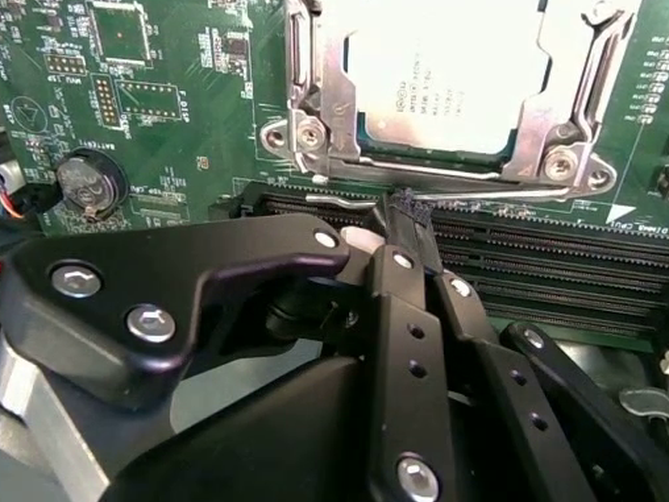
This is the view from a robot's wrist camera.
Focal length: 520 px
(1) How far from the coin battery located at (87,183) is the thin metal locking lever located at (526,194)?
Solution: ~5.5 inches.
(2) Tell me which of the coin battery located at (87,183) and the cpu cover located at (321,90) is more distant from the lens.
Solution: The coin battery.
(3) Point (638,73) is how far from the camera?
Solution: ~4.9 inches.
